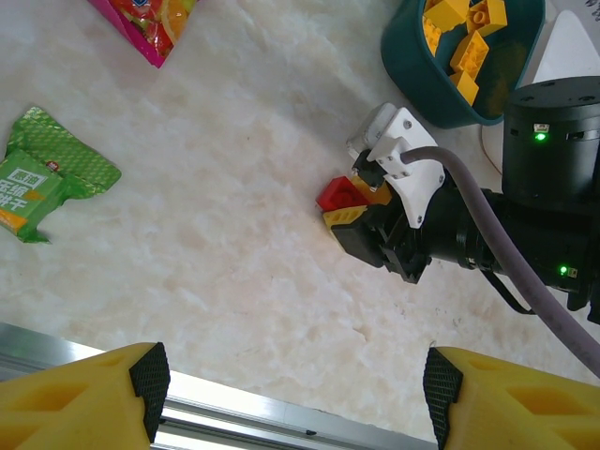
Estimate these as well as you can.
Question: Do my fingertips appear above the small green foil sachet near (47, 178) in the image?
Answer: No.

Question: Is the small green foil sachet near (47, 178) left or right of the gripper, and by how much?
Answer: Left: 15.7 cm.

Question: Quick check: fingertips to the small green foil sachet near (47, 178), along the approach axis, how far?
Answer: 15.0 cm.

